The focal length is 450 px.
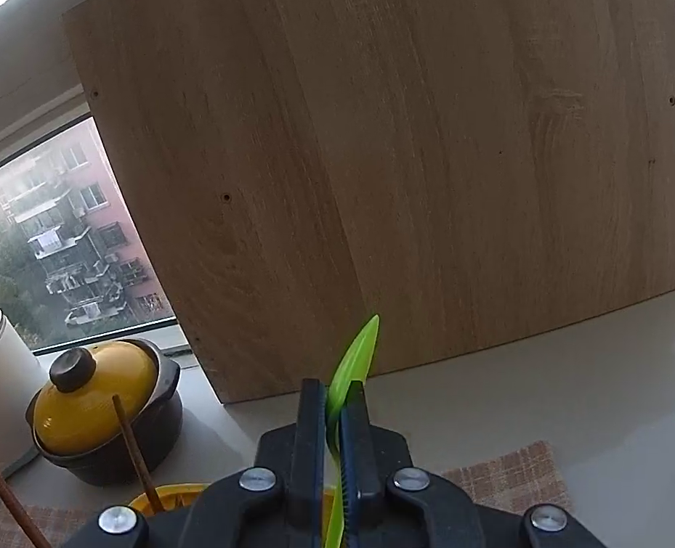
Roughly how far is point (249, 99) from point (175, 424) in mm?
317

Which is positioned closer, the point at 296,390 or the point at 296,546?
the point at 296,546

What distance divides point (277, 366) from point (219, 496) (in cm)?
35.8

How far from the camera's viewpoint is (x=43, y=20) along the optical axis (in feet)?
0.975

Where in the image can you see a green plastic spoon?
(356, 354)

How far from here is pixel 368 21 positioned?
29.3cm

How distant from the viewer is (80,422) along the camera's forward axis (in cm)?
34.4

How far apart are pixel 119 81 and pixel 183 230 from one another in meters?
0.140

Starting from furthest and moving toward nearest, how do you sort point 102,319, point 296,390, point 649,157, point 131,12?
1. point 102,319
2. point 296,390
3. point 649,157
4. point 131,12

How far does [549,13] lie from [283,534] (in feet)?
1.241

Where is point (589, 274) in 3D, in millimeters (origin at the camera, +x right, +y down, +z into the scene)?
(245, 0, 385)

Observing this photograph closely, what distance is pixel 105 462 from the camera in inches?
13.49

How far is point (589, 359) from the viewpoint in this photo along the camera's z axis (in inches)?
14.54

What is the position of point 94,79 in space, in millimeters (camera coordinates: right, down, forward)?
(-201, -163, 308)

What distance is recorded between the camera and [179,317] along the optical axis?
1.326 ft

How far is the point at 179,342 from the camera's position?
53.3 cm

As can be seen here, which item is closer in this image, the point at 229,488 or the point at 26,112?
the point at 229,488

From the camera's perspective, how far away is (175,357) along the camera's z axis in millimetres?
530
